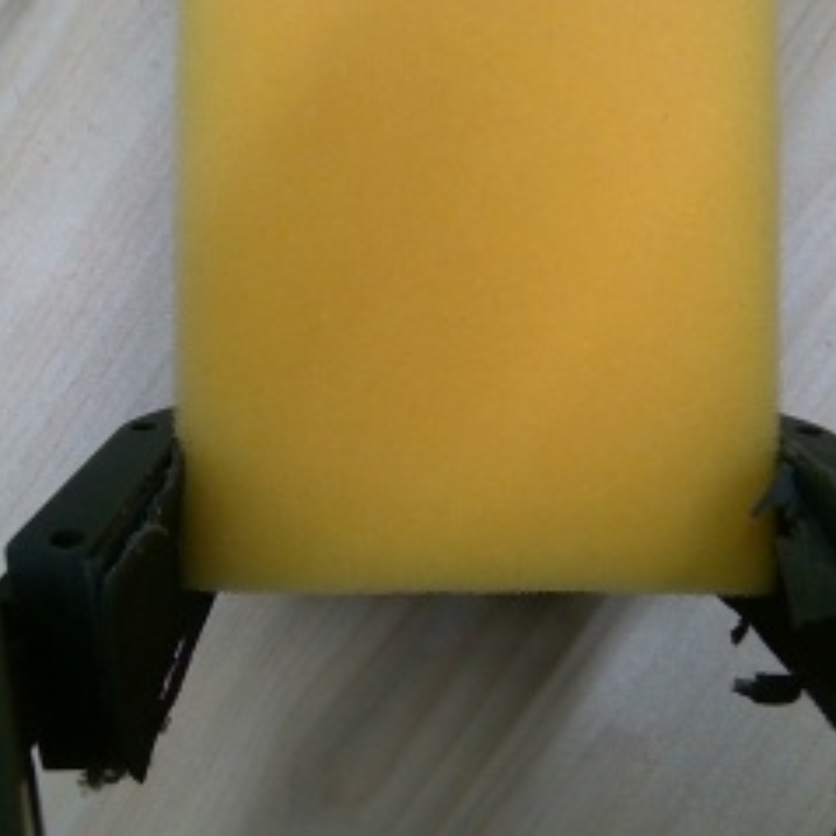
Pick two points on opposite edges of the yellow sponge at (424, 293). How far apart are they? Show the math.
Real size ≈ 6.2 cm
Edges: (180, 293), (774, 293)
Size in pixels = 774 - 180 = 594 px
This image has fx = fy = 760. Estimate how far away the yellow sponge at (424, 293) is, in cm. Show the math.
Depth = focal length * real size / size in pixels = 760 * 6.2 / 594 = 7.9 cm
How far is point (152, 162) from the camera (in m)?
0.133
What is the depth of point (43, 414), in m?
0.132
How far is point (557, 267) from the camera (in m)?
0.077
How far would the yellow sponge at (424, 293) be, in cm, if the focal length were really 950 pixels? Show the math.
Depth = focal length * real size / size in pixels = 950 * 6.2 / 594 = 9.9 cm
